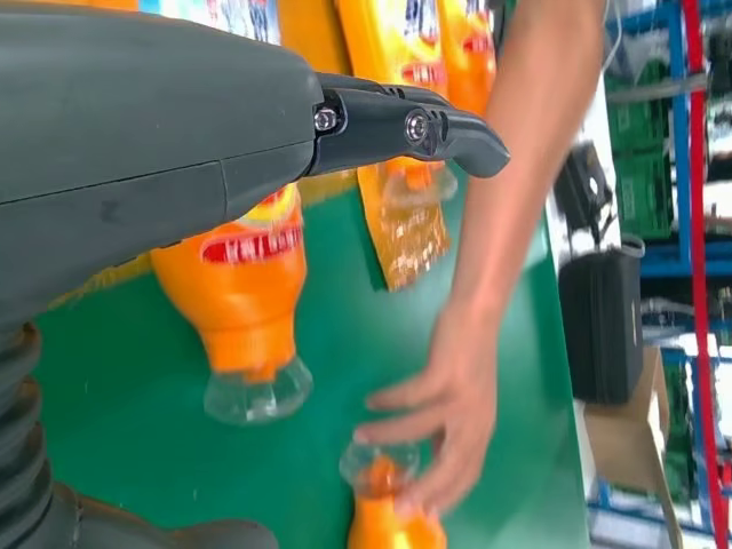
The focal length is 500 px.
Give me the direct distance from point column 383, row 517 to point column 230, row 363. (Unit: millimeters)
200 mm
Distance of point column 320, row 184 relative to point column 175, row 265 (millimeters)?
181 mm
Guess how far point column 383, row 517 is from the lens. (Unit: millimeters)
381 mm
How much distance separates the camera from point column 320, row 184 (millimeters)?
400 mm
